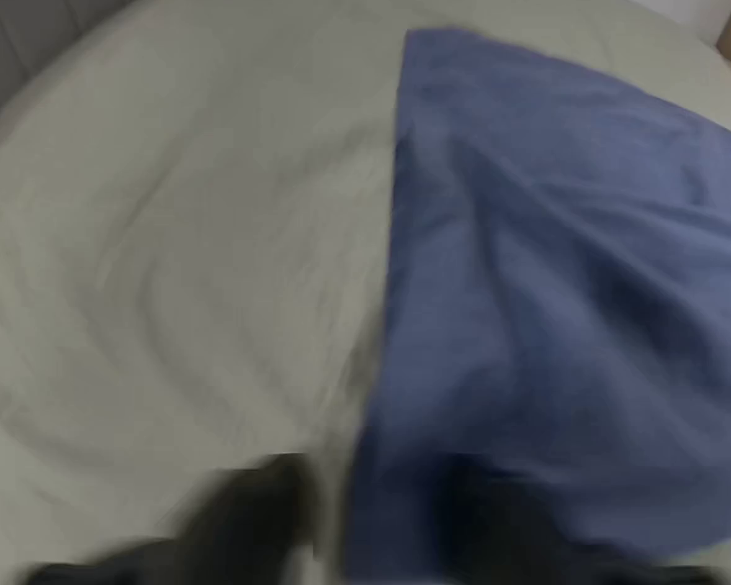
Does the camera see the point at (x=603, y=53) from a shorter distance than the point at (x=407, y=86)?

nope

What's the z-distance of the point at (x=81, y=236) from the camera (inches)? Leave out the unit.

6.7

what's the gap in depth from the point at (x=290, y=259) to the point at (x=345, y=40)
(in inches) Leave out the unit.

4.2

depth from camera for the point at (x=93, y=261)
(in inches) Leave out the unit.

6.3

